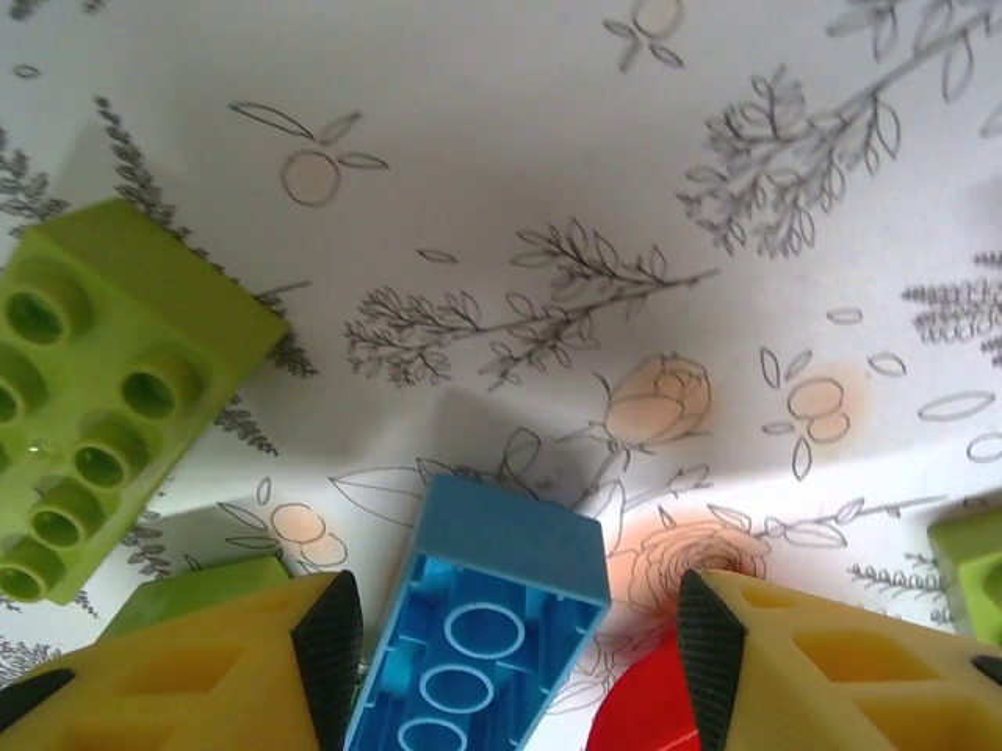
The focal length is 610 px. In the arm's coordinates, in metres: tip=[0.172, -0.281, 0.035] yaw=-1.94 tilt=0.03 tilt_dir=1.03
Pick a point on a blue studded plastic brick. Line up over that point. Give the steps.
Blue studded plastic brick: pixel (501, 548)
Spot straight below the gripper: (518, 578)
Gap right in the picture ~ -0.003 m
Gap up in the picture ~ 0.004 m
Picture right, in the arm's axes = (cos(yaw), sin(yaw)) = (cos(-1.94), sin(-1.94)) = (-0.361, -0.933)
Picture up, in the arm's axes = (-sin(yaw), cos(yaw)) = (0.933, -0.361)
Move = gap right * picture right + gap up * picture up = -0.003 * (-0.361, -0.933) + 0.004 * (0.933, -0.361) = (0.005, 0.001) m
Target = tip + move = (0.172, -0.281) + (0.005, 0.001) = (0.177, -0.280) m
Distance to move = sqrt(0.005**2 + 0.001**2) = 0.005 m
Lined up before the move (within 0.02 m)? 0.005 < 0.02, so yes
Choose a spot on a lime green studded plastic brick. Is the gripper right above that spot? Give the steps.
Lime green studded plastic brick: pixel (110, 399)
Spot straight below the gripper: (518, 578)
Gap right in the picture ~ -0.057 m
Gap up in the picture ~ 0.033 m
Picture right, in the arm's axes = (cos(yaw), sin(yaw)) = (cos(-1.94), sin(-1.94)) = (-0.361, -0.933)
Picture up, in the arm's axes = (-sin(yaw), cos(yaw)) = (0.933, -0.361)
Move = gap right * picture right + gap up * picture up = -0.057 * (-0.361, -0.933) + 0.033 * (0.933, -0.361) = (0.051, 0.041) m
Target = tip + move = (0.172, -0.281) + (0.051, 0.041) = (0.223, -0.240) m
Distance to move = sqrt(0.051**2 + 0.041**2) = 0.065 m
Lined up (within 0.02 m)? 0.065 >= 0.02, so no
